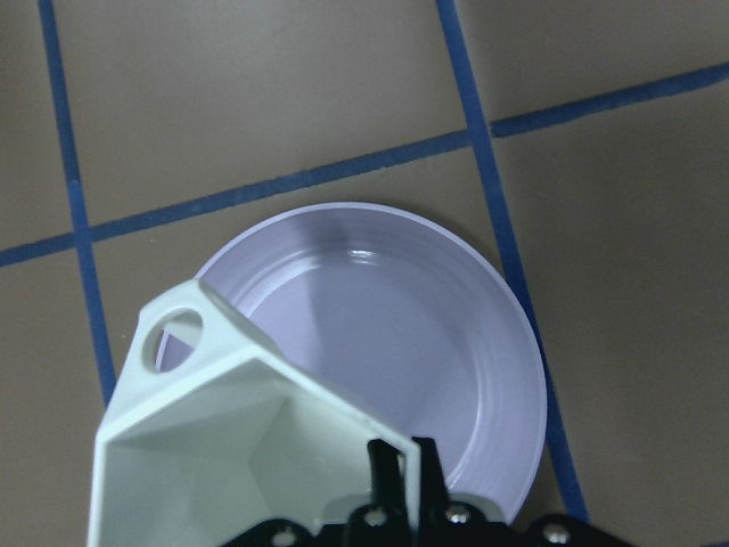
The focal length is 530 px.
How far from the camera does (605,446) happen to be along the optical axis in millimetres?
272

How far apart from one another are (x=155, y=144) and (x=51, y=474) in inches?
8.01

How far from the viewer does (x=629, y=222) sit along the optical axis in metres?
0.277

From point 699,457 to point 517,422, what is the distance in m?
0.095

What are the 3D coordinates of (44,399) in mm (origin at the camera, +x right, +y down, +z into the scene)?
(-191, 73, 312)

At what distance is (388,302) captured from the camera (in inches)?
11.17

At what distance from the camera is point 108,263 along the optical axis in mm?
311

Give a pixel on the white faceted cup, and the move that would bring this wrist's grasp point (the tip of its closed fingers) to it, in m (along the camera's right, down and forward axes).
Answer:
(216, 456), offset (-0.062, 0.002, 0.013)

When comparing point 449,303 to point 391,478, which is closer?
point 391,478

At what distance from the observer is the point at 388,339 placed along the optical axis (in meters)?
0.284

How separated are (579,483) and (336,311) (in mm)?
155

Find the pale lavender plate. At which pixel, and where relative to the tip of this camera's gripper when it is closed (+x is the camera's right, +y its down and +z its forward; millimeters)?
(518,365), offset (63, -13, 104)

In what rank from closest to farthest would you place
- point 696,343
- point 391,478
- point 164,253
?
1. point 391,478
2. point 696,343
3. point 164,253

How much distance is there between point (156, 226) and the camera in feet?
1.015

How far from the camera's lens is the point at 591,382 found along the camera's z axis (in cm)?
27.5

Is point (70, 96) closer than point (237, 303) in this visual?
No

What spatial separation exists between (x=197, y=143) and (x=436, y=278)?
161 mm

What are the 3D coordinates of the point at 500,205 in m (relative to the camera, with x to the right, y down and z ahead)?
(0.072, -0.038, 0.285)

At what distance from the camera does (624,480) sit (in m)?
0.270
